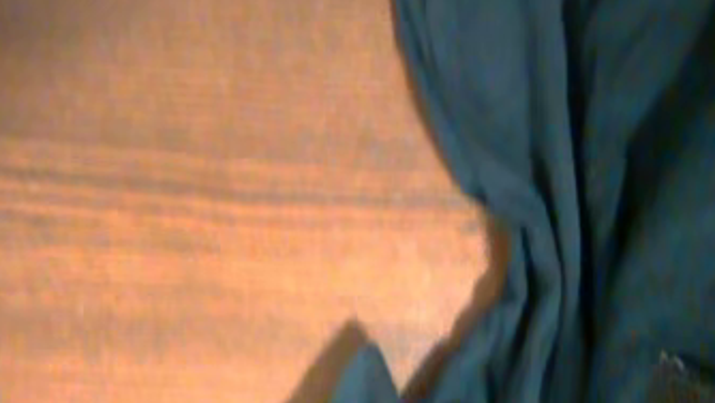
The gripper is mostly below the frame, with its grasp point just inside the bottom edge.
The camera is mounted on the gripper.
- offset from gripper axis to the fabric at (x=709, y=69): Right by 187 mm, down by 40 mm.
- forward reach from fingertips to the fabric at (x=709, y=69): 244 mm.
